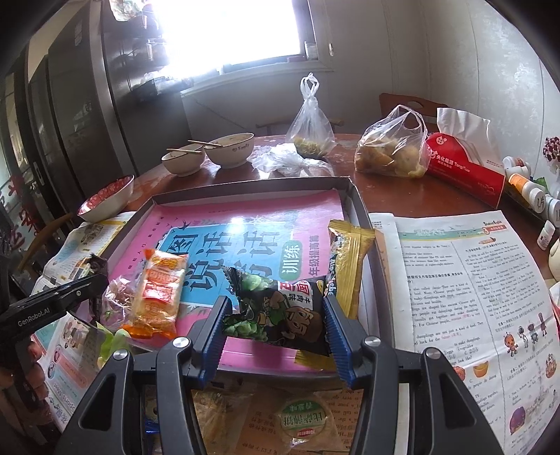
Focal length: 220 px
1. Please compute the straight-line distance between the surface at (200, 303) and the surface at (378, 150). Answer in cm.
approximately 35.2 cm
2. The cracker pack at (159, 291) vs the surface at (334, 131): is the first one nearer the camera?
yep
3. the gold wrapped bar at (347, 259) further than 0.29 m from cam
nope
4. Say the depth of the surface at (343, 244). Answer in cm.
approximately 15.2 cm
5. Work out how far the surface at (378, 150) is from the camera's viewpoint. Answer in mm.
approximately 316 mm
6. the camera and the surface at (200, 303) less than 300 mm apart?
yep
